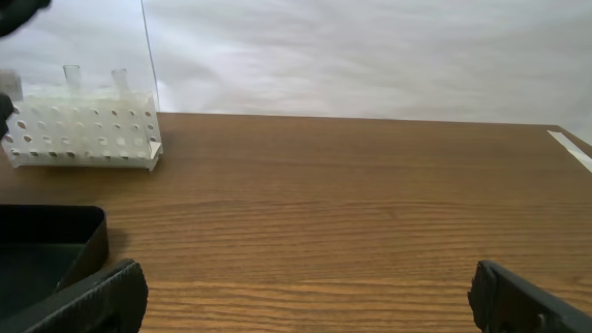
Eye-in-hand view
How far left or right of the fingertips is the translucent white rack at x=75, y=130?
Left by 30.8 cm.
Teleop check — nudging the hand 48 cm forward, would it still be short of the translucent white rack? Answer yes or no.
No.
